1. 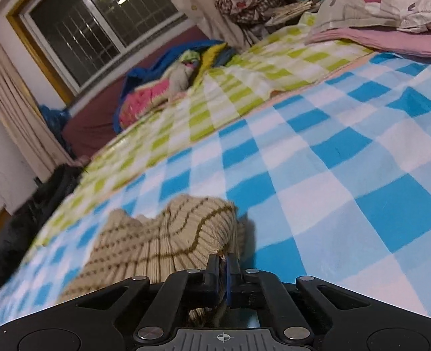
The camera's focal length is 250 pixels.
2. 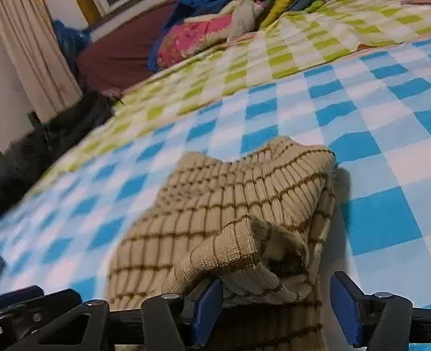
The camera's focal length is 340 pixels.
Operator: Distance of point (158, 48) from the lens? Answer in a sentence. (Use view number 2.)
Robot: The camera is 207.4 centimeters from point (158, 48).
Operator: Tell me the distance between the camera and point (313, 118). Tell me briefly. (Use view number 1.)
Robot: Maybe 33.3 centimeters.
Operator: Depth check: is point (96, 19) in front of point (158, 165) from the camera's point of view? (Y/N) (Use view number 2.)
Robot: N
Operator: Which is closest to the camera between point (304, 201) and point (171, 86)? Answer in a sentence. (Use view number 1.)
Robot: It's point (304, 201).
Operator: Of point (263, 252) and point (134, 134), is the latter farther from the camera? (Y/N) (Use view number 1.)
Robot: Y
